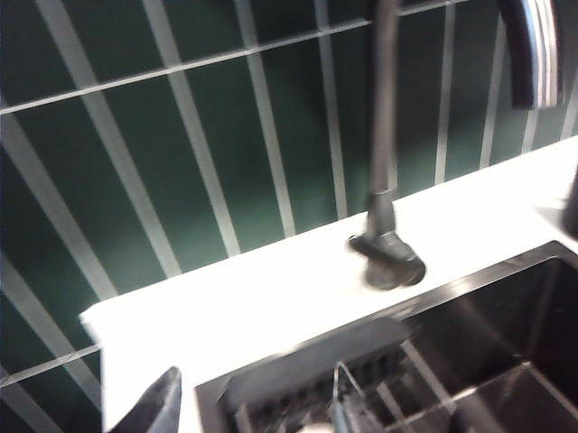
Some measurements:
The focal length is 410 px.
Determine how far the end effector tips are from the faucet seen at (533, 24). Reply in plain English.
Measured at the fingertips, my distance to the faucet seen at (533, 24) is 202 millimetres.

